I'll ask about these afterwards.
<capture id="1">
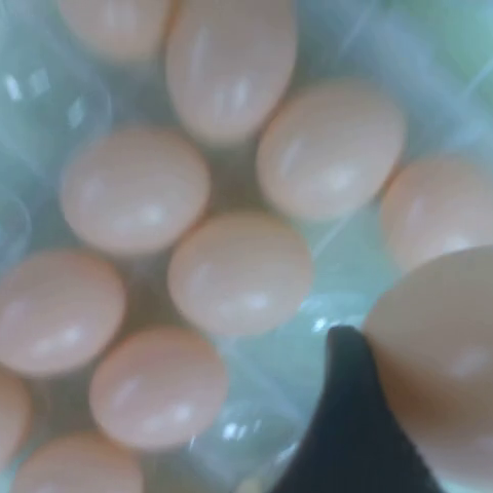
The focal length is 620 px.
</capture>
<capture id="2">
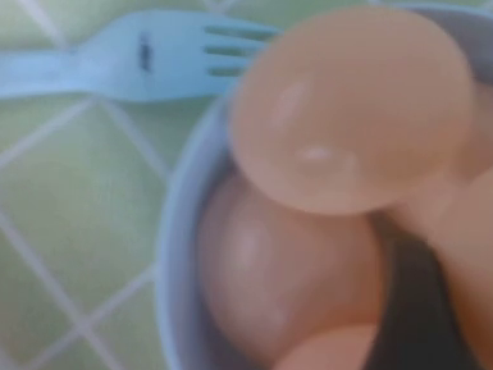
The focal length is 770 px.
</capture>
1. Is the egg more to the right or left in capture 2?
right
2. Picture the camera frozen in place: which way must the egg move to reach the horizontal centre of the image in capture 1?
right
